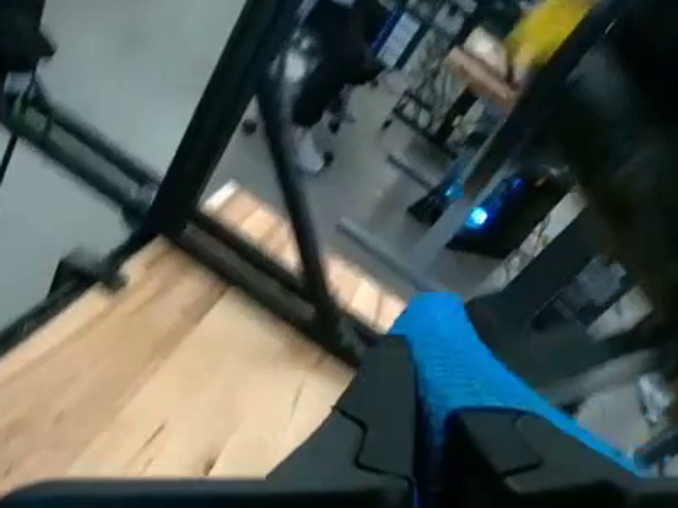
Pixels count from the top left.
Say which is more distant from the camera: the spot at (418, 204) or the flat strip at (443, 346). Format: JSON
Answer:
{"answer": "spot at (418, 204)"}
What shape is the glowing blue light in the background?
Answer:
Roughly round
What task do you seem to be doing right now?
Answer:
No clear task is visible; the gripper holds nothing obvious and the view is blurred, as if the camera is moving.
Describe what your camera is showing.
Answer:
A blurry, tilted view shows a black and blue gripper near a wooden surface and a black metal frame, with a grey floor, equipment and a glowing blue light in the background.
